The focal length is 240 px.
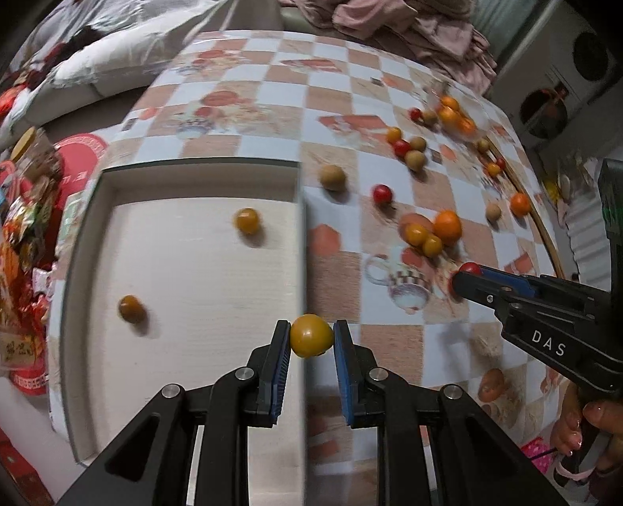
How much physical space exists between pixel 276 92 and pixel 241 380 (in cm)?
34.1

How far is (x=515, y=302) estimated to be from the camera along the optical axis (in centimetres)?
9.5

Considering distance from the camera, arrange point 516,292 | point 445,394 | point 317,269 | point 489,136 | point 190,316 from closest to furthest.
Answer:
1. point 445,394
2. point 516,292
3. point 190,316
4. point 317,269
5. point 489,136

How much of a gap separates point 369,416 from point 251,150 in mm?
256

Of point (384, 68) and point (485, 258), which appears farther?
point (384, 68)

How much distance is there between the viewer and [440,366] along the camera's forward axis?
195 millimetres

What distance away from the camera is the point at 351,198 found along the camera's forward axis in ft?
0.786

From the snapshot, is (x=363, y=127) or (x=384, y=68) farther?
(x=384, y=68)

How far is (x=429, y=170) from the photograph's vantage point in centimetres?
27.7

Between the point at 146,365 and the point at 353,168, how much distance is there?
27.7cm

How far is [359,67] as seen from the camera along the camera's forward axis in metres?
0.348

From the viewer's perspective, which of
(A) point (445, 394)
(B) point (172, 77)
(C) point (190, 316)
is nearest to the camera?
(A) point (445, 394)

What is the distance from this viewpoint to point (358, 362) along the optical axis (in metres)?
0.082

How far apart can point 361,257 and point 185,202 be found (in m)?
0.173

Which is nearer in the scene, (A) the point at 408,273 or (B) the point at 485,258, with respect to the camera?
(A) the point at 408,273

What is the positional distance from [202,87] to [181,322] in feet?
1.054

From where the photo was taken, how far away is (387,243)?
229 mm

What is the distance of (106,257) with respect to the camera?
0.174 meters

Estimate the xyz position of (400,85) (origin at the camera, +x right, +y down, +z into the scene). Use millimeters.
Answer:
(161, -308, 348)

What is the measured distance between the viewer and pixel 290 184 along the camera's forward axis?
22.0cm

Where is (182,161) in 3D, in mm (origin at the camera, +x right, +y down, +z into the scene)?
(-116, -84, 187)

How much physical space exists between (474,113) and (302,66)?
32.0 centimetres

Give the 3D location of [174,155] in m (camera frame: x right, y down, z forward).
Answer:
(-0.153, -0.112, 0.226)
